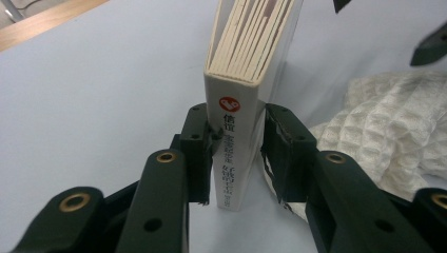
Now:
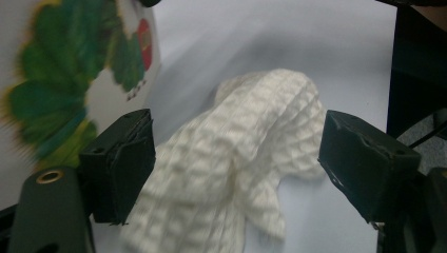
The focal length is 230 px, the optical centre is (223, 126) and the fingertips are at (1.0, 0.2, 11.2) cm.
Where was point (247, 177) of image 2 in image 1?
[411, 161]
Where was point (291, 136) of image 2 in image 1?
[443, 133]
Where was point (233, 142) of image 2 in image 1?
[408, 127]
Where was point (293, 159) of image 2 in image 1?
[442, 156]
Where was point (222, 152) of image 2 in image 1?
[391, 137]
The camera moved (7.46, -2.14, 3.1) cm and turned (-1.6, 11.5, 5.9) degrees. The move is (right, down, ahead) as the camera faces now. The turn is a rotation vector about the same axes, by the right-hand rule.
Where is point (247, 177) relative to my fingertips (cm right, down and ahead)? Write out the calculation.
Match in image 1: (411, 161)
Lens distortion: small
Without the rotation = (411, 161) rotated by (1.6, -11.5, -5.9) degrees = (346, 136)
Parallax in x = 346 - 247 = 99 px
Pixels from centre = 346 - 223 = 123 px
Depth = (focal length · move right - pixels from centre · move ahead) / parallax = (230 · 7.46 - 123 · 3.1) / 99 = (1715.8 - 381.3) / 99 = 1334.5 / 99 = 13.5 cm
Right of the camera = (x - centre x) · depth / focal length = (247 - 223) · 13.5 / 230 = 1.4 cm
Down from the camera = (y - centre y) · depth / focal length = (177 - 126) · 13.5 / 230 = 3.0 cm
From the fingertips = (right, down, depth) - fingertips = (1.4, 3.0, 13.5) - (1.0, 0.2, 11.2) = (0.4, 2.8, 2.3) cm
Between the fingers? no
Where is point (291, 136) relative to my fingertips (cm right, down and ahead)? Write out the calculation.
Match in image 1: (443, 133)
Lens distortion: small
Without the rotation = (443, 133) rotated by (1.6, -11.5, -5.9) degrees = (368, 109)
Parallax in x = 368 - 291 = 77 px
Pixels from centre = 368 - 223 = 145 px
Depth = (focal length · move right - pixels from centre · move ahead) / parallax = (230 · 7.46 - 145 · 3.1) / 77 = (1715.8 - 449.5) / 77 = 1266.3 / 77 = 16.4 cm
Right of the camera = (x - centre x) · depth / focal length = (291 - 223) · 16.4 / 230 = 4.8 cm
Down from the camera = (y - centre y) · depth / focal length = (136 - 126) · 16.4 / 230 = 0.7 cm
From the fingertips = (right, down, depth) - fingertips = (4.8, 0.7, 16.4) - (1.0, 0.2, 11.2) = (3.8, 0.5, 5.2) cm
Between the fingers? no
